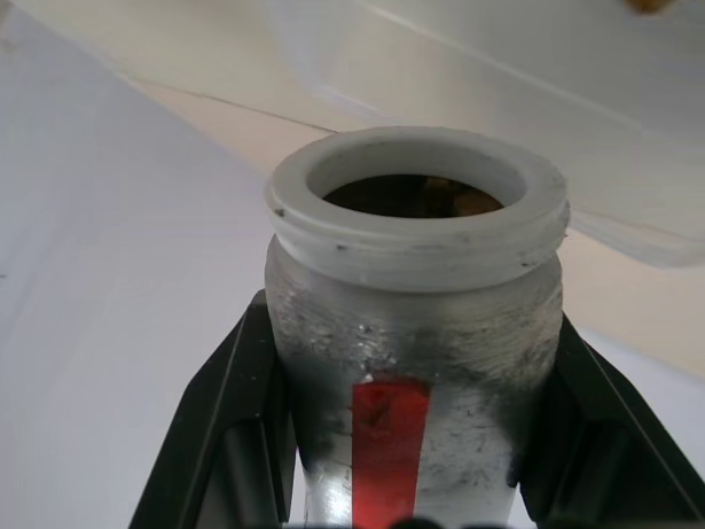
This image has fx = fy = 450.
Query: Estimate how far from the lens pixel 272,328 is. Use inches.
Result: 2.7in
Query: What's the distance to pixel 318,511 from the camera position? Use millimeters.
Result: 79mm
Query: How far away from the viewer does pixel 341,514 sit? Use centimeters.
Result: 7.5cm
